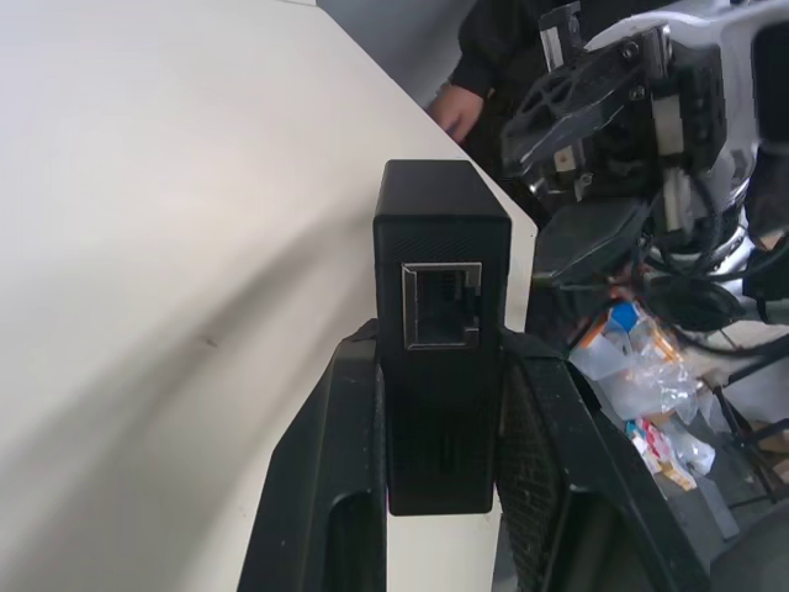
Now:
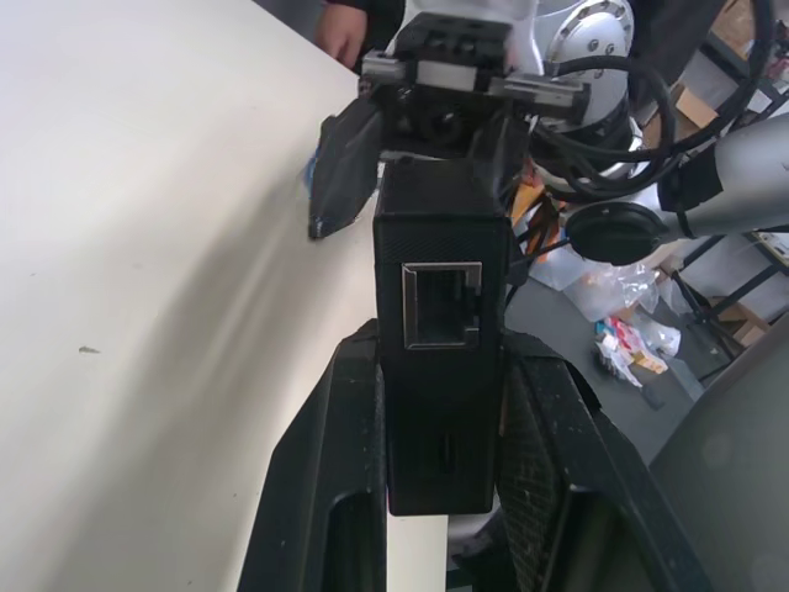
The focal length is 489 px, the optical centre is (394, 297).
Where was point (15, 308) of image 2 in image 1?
[132, 291]
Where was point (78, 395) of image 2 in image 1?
[168, 380]
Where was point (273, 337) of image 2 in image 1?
hidden
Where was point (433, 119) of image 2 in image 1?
moved
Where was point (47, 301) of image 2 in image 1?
[158, 290]
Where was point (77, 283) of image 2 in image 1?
[184, 279]
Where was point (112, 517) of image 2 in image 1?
[178, 501]
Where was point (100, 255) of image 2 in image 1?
[206, 259]
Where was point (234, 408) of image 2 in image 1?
hidden
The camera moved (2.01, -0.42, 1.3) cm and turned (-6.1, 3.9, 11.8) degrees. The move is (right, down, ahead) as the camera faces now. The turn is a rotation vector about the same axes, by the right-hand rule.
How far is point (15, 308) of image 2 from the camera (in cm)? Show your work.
Match in image 1: (132, 291)
Lens distortion: small
Corrected for the turn = (132, 291) rotated by (6.1, -3.9, -11.8) degrees = (86, 297)
Shift in x = 86 - 15 = 71 px
Pixels from centre = 86 - 394 = -308 px
Depth = (focal length · move right - pixels from centre · move ahead) / shift = (489 · 2.01 - (-308) · 1.3) / 71 = (982.89 - (-400.4)) / 71 = 1383.29 / 71 = 19.5 cm
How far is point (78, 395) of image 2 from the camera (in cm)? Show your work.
Match in image 1: (168, 380)
Lens distortion: small
Corrected for the turn = (168, 380) rotated by (6.1, -3.9, -11.8) degrees = (148, 378)
Shift in x = 148 - 78 = 70 px
Pixels from centre = 148 - 394 = -246 px
Depth = (focal length · move right - pixels from centre · move ahead) / shift = (489 · 2.01 - (-246) · 1.3) / 70 = (982.89 - (-319.8)) / 70 = 1302.69 / 70 = 18.6 cm
